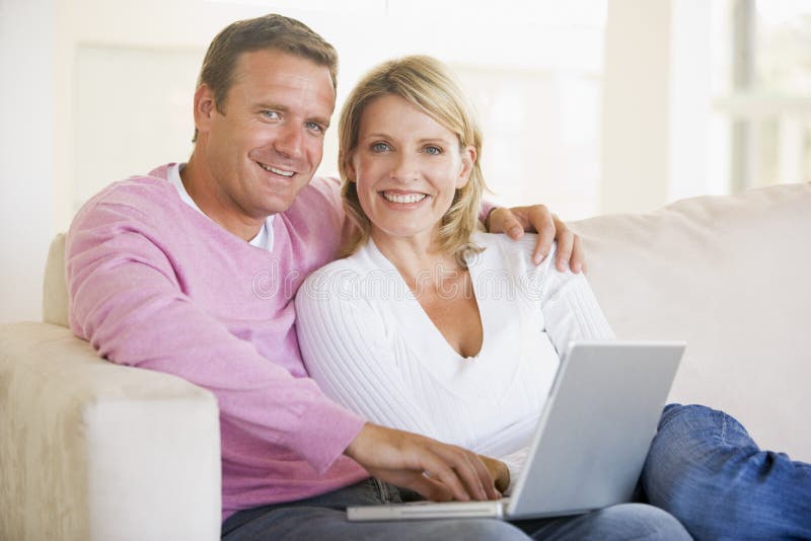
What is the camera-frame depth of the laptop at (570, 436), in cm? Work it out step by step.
Opposite edges: (349, 519), (684, 346)
True size across the line of sight ≈ 37.0 cm
Size in the image = √((684 − 349)² + (519 − 346)²) = 377 px
Focal length ≈ 1920 px
Depth = focal length × true size / size in the image = 1920 × 37.0 / 377 = 188.4 cm
